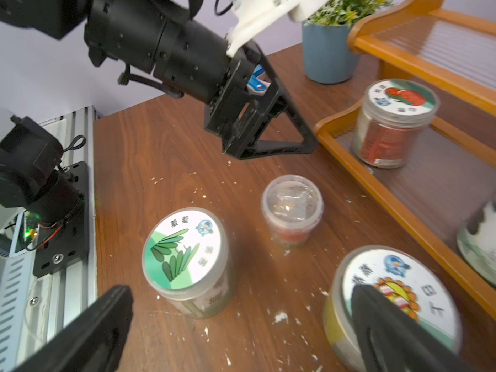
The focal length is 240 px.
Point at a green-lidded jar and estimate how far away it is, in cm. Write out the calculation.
Location: (188, 270)
Opposite edges: (144, 273), (230, 255)
Span in pixels = sqrt((230 - 144)**2 + (273 - 255)**2) = 88 px
True span ~ 8.5 cm
Distance = focal length * true span / span in pixels = 240 * 8.5 / 88 = 23.2 cm
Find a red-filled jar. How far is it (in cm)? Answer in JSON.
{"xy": [399, 109], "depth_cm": 29.9}
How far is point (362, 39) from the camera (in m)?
0.31
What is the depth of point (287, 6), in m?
0.19
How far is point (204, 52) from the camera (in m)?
0.20
